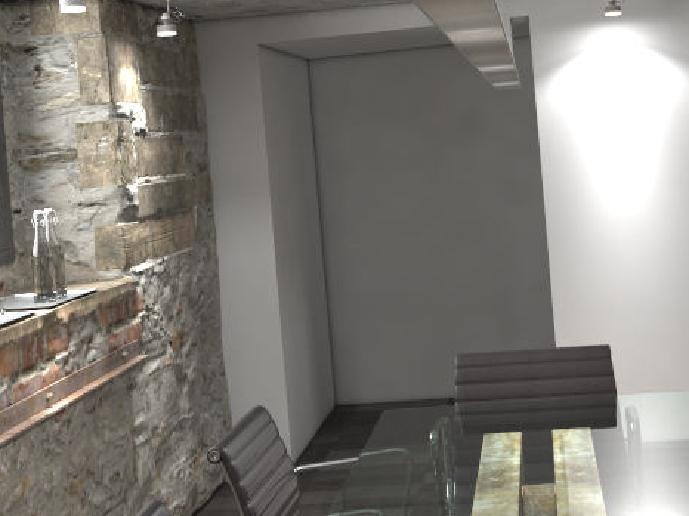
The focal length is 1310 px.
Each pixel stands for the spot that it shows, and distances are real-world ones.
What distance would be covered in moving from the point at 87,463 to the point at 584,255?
2.64m

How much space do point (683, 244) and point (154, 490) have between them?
2.63m

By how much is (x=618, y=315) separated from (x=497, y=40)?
4.54 meters

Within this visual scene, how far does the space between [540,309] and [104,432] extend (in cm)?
346

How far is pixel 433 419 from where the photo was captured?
3767mm

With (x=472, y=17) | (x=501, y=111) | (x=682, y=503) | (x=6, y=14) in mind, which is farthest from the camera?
(x=501, y=111)

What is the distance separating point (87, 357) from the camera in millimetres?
4490

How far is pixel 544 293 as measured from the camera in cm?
749

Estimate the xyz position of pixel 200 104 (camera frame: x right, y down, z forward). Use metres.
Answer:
(-0.67, -0.72, 6.14)

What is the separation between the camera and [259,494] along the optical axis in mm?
3196

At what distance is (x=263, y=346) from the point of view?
6346 millimetres

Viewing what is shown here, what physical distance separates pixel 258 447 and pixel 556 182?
311 centimetres

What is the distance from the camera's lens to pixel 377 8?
611cm

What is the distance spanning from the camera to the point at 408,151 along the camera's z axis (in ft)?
24.7

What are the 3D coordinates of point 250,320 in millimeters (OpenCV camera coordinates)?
(-444, 291, 6341)

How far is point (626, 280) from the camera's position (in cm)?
607

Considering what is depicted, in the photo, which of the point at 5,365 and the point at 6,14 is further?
the point at 6,14

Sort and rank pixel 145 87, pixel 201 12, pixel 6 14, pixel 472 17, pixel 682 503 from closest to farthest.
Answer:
pixel 472 17, pixel 682 503, pixel 6 14, pixel 145 87, pixel 201 12

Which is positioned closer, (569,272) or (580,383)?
(580,383)

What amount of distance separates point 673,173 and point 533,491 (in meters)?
3.37

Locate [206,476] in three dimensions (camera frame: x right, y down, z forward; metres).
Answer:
(-0.59, 0.94, 5.83)

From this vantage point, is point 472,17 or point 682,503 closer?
point 472,17

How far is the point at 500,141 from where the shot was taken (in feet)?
24.4
